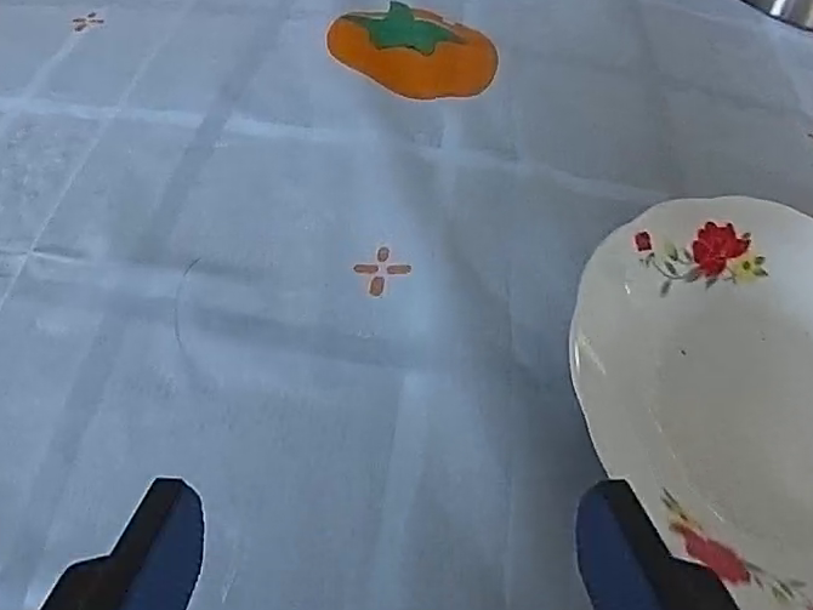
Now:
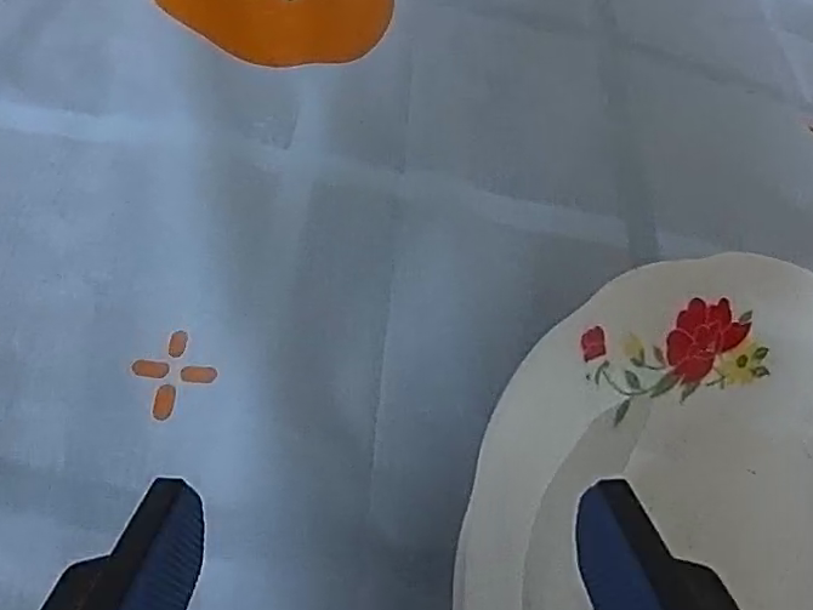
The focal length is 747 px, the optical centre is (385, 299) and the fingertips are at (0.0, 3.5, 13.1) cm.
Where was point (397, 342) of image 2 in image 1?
[520, 255]
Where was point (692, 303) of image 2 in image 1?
[707, 225]
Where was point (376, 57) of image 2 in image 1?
[490, 93]
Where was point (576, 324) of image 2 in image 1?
[630, 229]
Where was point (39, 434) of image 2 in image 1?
[296, 306]
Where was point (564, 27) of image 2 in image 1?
[620, 70]
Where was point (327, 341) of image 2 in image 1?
[477, 254]
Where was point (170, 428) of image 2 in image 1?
[382, 300]
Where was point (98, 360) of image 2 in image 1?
[332, 264]
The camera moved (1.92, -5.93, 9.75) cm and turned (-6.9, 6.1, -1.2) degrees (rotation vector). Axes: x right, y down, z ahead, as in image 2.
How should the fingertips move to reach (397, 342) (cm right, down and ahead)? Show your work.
Match in image 1: (520, 255)
Lens distortion: small
With the camera's turn undone = (520, 255) rotated by (6.9, -6.1, 1.2) degrees = (442, 167)
Disparity in y = 167 - 342 = -175 px
Pixels from centre = 167 - 299 = -132 px
Depth = (focal length * move down - pixels from centre * move ahead) / disparity = (747 * (-5.93) - (-132) * 9.75) / (-175) = (-4429.71 - (-1287)) / (-175) = -3142.71 / (-175) = 18.0 cm
Right of the camera = (x - centre x) * depth / focal length = (397 - 385) * 18.0 / 747 = 0.3 cm
Down from the camera = (y - centre y) * depth / focal length = (342 - 299) * 18.0 / 747 = 1.0 cm
Offset = (right, down, depth) - fingertips = (0.3, 1.0, 18.0) - (0.0, 3.5, 13.1) = (0.3, -2.5, 4.9) cm
Is that point where the fingertips would close? no
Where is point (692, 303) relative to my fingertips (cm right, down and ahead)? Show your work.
Match in image 1: (707, 225)
Lens distortion: noticeable, but triangulation still works here
With the camera's turn undone = (707, 225) rotated by (6.9, -6.1, 1.2) degrees = (624, 143)
Disparity in y = 143 - 303 = -160 px
Pixels from centre = 143 - 299 = -156 px
Depth = (focal length * move down - pixels from centre * move ahead) / disparity = (747 * (-5.93) - (-156) * 9.75) / (-160) = (-4429.71 - (-1521)) / (-160) = -2908.71 / (-160) = 18.2 cm
Right of the camera ~ 7.9 cm
Down from the camera ~ 0.1 cm
Offset = (right, down, depth) - fingertips = (7.9, 0.1, 18.2) - (0.0, 3.5, 13.1) = (7.9, -3.4, 5.1) cm
Is that point where the fingertips would close? no
